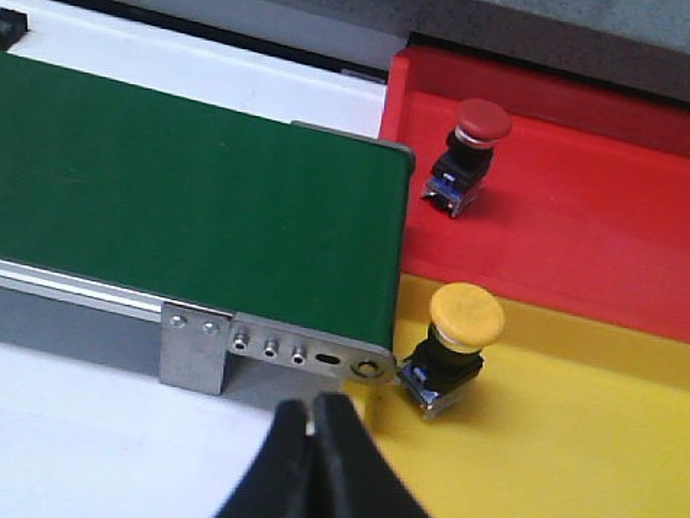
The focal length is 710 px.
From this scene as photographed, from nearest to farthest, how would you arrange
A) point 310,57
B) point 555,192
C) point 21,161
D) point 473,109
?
1. point 21,161
2. point 473,109
3. point 555,192
4. point 310,57

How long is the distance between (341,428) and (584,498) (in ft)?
1.071

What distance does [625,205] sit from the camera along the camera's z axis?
1.828ft

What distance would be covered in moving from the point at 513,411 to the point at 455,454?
4.8 cm

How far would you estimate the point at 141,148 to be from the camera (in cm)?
39.1

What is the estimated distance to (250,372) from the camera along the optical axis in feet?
1.295

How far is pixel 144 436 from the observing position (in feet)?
1.170

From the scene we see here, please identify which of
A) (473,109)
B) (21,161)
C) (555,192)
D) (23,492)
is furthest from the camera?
(555,192)

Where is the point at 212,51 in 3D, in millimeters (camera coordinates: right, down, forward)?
(-110, -172, 588)

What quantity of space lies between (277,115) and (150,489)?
1.012ft

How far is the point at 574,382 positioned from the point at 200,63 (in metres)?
0.371

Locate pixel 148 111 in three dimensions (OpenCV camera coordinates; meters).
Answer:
(-0.115, -0.086, 0.413)

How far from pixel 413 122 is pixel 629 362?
0.247m

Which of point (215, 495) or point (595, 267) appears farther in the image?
point (595, 267)

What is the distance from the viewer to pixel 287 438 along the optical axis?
0.096 metres

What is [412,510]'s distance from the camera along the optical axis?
0.081m

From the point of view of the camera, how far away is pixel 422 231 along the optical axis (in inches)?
19.41

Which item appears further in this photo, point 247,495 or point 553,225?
point 553,225

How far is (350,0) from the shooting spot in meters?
0.549

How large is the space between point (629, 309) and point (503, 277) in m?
0.084

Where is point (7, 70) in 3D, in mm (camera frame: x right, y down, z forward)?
(-196, -110, 410)

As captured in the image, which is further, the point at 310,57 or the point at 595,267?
the point at 310,57

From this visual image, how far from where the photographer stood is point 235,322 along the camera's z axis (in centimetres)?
33.2
